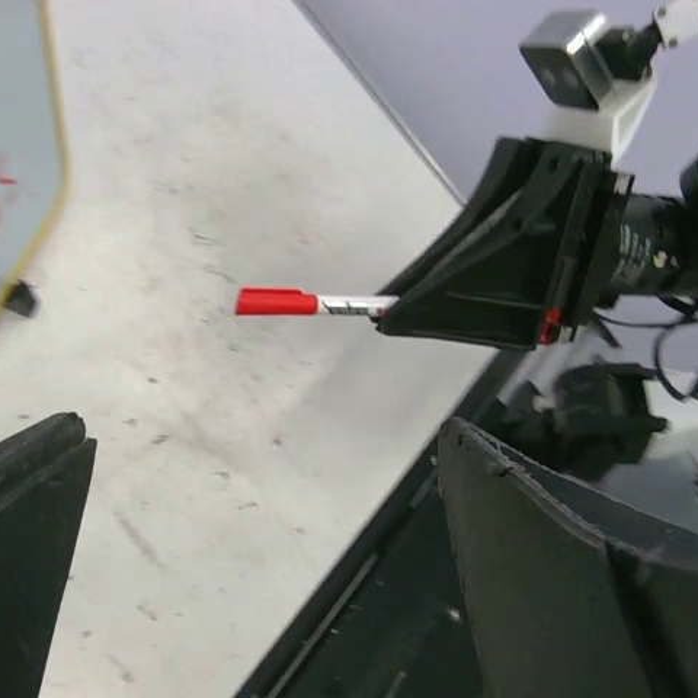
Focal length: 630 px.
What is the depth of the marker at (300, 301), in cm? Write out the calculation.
Real span ≈ 7.9 cm
Edge pixels: (237, 300), (392, 304)
Span in pixels = sqrt((392 - 237)^2 + (304 - 300)^2) = 155 px
Depth = focal length * real span / span in pixels = 630 * 7.9 / 155 = 32.1 cm
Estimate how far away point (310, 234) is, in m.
0.61
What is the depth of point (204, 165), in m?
0.57
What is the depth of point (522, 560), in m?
0.09
